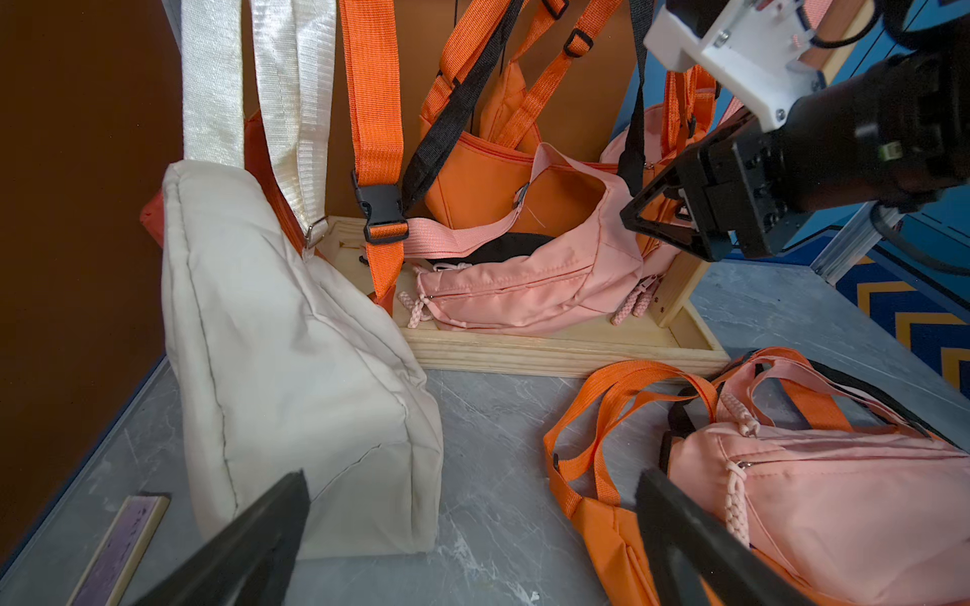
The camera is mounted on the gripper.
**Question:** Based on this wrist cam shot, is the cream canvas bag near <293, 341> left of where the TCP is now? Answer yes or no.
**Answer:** Yes

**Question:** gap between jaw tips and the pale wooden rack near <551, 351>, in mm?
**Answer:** 332

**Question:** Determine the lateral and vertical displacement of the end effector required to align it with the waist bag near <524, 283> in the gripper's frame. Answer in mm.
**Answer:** right by 51, down by 57

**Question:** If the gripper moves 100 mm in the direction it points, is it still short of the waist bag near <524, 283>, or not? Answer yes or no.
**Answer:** Yes

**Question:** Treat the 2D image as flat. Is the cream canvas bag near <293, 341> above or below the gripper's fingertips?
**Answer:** Above

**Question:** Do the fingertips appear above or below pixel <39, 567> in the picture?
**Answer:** Above

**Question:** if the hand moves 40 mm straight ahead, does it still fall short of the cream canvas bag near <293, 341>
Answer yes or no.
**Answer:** Yes

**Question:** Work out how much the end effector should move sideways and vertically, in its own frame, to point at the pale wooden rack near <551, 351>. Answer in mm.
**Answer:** right by 94, down by 154

